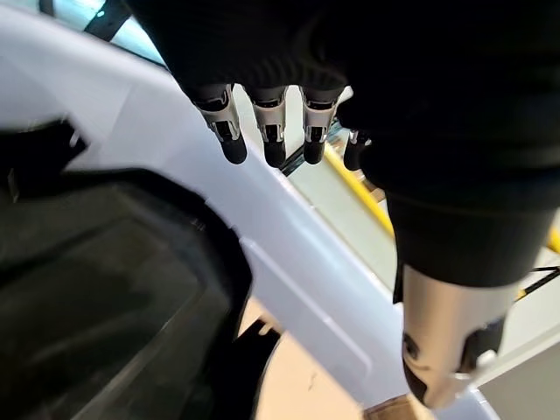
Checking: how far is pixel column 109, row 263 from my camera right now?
Roughly 19.2cm.

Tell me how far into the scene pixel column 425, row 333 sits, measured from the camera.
Roughly 7.8cm.

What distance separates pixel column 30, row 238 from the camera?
Roughly 16.2cm.

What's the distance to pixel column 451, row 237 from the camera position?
Roughly 6.1cm.

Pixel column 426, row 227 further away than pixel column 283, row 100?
Nope.

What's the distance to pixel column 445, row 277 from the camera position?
Roughly 6.9cm.

